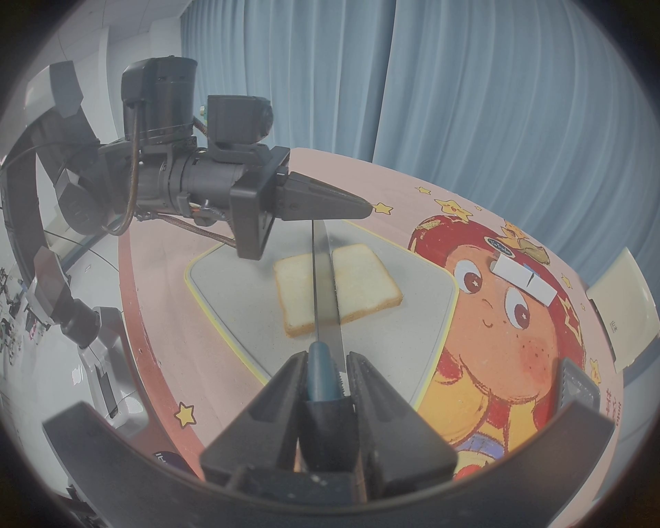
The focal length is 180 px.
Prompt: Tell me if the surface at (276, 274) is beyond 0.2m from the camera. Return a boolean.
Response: False

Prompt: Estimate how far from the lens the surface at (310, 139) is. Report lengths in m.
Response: 1.031m.

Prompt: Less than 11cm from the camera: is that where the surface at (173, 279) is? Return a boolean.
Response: False

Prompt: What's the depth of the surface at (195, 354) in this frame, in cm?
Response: Estimated at 11.5cm.

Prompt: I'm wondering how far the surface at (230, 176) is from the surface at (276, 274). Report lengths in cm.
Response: Somewhere around 9.2cm.

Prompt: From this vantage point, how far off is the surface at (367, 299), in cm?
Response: Around 14.7cm.

